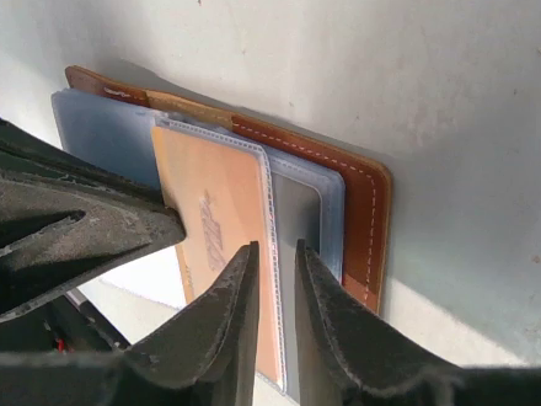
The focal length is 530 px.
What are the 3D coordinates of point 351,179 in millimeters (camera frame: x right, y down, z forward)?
(21, -6, 138)

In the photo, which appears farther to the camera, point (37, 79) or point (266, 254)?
point (37, 79)

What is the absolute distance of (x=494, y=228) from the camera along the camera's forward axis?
0.11 m

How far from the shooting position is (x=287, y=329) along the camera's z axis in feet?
0.59

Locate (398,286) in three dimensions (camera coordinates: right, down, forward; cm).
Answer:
(3.5, 2.2, 14.3)

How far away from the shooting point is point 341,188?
0.14 meters

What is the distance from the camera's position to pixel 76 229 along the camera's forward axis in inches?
7.62

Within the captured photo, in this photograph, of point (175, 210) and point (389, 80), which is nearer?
point (389, 80)

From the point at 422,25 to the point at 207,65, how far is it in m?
0.08

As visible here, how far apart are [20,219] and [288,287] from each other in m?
0.10

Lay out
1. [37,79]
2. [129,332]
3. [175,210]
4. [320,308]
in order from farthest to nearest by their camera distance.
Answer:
[129,332]
[37,79]
[175,210]
[320,308]

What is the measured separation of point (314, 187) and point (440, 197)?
0.04m

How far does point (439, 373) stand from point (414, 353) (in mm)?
47

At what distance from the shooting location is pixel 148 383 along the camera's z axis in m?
0.04

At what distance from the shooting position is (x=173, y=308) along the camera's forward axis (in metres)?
0.27

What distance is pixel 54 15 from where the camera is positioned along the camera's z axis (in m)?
0.23

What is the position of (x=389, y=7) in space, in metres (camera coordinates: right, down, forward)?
(0.025, -0.042, 0.112)

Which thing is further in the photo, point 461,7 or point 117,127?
point 117,127

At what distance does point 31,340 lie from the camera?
0.42 meters

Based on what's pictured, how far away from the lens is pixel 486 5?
97mm

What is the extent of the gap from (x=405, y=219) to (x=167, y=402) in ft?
0.33

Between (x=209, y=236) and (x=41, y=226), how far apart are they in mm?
61

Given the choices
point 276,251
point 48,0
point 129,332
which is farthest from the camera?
point 129,332
